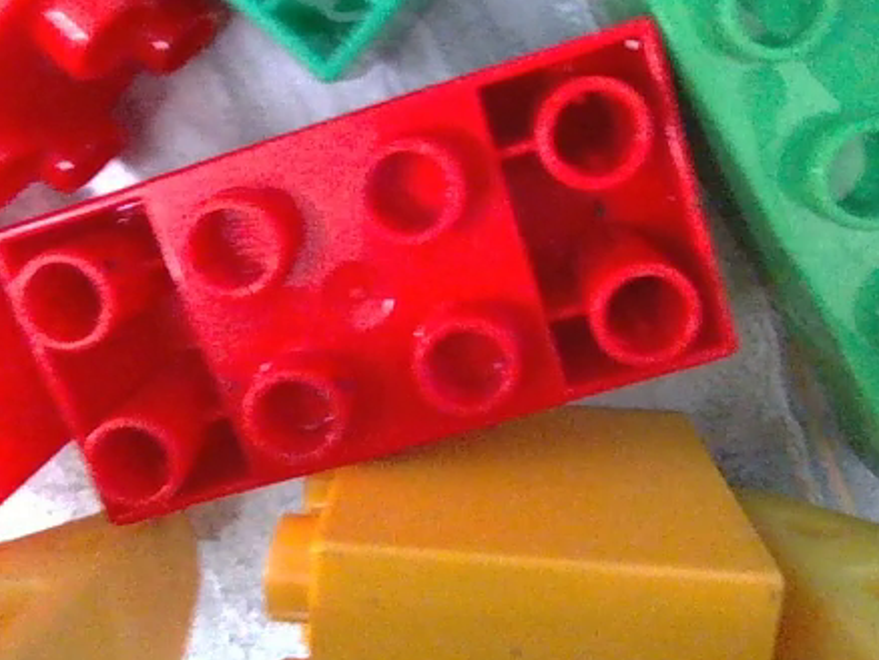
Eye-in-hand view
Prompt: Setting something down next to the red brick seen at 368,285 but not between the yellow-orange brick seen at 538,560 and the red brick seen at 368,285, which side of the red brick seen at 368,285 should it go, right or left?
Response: left

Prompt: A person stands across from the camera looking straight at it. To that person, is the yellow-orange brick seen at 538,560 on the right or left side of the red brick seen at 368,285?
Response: left

